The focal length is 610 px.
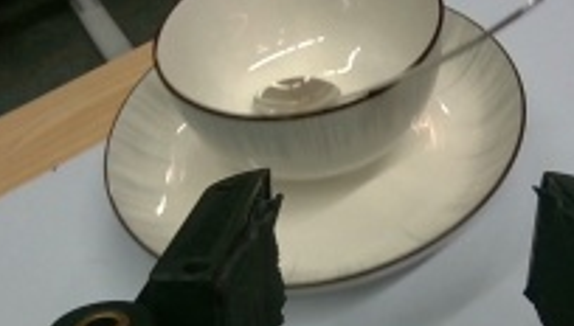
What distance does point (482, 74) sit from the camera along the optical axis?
27.0 cm

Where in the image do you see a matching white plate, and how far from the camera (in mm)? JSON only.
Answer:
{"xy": [415, 192], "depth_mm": 254}

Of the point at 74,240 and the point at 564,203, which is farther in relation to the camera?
the point at 74,240

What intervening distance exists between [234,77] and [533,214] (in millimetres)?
142

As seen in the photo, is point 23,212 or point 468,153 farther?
point 23,212

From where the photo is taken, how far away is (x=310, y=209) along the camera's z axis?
0.26 meters

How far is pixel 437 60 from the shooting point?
0.23 m

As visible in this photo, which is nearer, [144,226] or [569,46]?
[144,226]

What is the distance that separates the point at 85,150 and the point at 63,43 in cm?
140.3

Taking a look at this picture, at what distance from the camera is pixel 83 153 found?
36.0 cm

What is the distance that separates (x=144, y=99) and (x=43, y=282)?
3.69 inches

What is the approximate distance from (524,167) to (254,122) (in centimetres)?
12.8

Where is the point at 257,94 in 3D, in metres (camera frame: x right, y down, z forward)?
(-0.013, -0.031, 0.283)

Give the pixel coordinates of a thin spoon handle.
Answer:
(505, 23)

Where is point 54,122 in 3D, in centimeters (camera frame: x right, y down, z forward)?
(-13.8, -2.4, 38.4)

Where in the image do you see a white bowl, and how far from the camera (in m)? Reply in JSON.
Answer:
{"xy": [316, 43], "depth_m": 0.286}

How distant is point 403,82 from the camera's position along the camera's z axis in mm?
209

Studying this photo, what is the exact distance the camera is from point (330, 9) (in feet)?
0.92

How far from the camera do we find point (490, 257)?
0.765 feet

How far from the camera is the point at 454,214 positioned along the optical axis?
231mm
